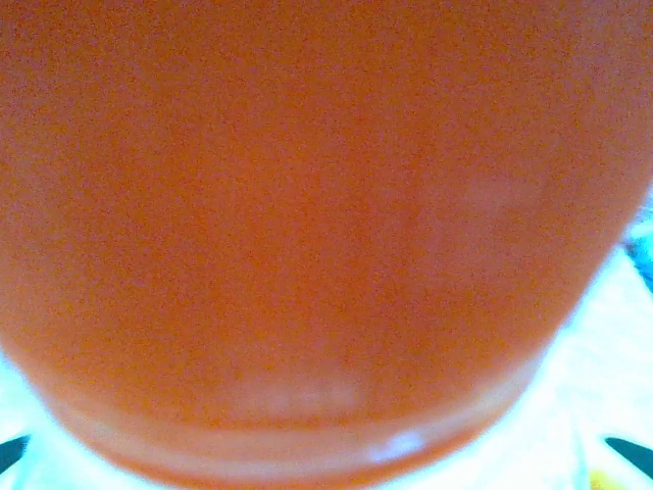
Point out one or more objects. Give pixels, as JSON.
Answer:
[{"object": "orange label", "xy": [307, 226]}]

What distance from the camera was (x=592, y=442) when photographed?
0.062m
